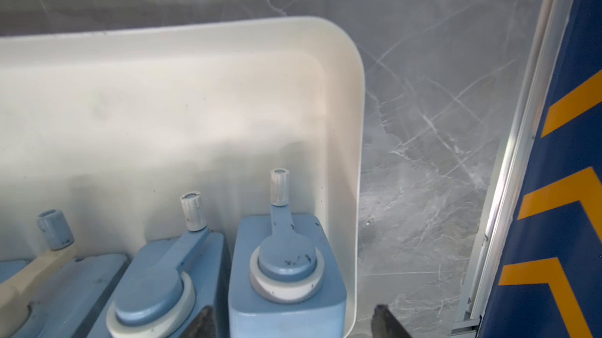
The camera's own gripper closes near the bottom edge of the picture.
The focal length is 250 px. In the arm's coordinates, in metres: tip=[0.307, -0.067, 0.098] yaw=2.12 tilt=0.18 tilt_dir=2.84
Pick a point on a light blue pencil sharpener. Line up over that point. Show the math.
Light blue pencil sharpener: pixel (17, 327)
Going straight down, the gripper lands at: (293, 296)
Offset right in the picture ≈ -0.118 m
Offset up in the picture ≈ -0.015 m
Picture right, in the arm's axes = (cos(yaw), sin(yaw)) = (cos(2.12), sin(2.12)) = (-0.522, 0.853)
Picture up, in the arm's axes = (-sin(yaw), cos(yaw)) = (-0.853, -0.522)
Move = offset right · picture right + offset up · picture up = -0.118 · (-0.522, 0.853) + (-0.015) · (-0.853, -0.522) = (0.074, -0.093) m
Goal = tip + move = (0.307, -0.067) + (0.074, -0.093) = (0.381, -0.160) m
Length of the move = √(0.074² + (-0.093)²) = 0.119 m
Lined up before the move (within 0.02 m)? 0.119 ≥ 0.02, so no
